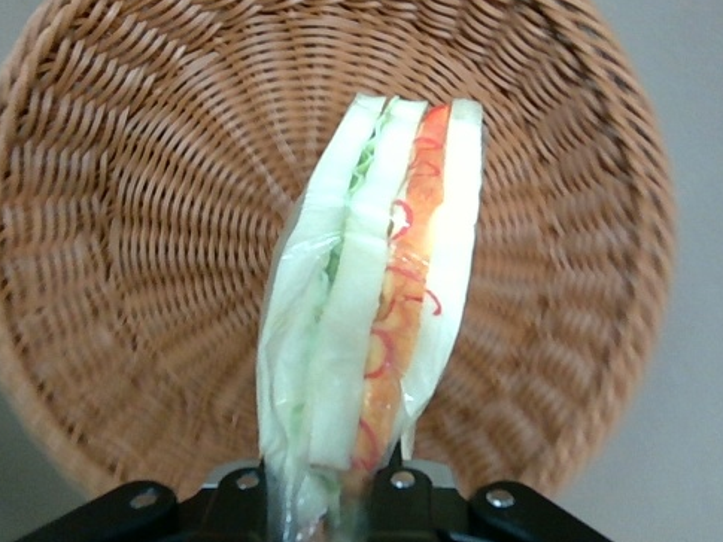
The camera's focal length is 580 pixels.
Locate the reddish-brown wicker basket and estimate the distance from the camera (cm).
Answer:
<128, 182>, 28.1 cm
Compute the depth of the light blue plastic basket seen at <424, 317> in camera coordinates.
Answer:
I'd need a view that shows the light blue plastic basket, and this one doesn't.
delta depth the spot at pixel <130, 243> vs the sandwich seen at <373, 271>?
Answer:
14.1 cm
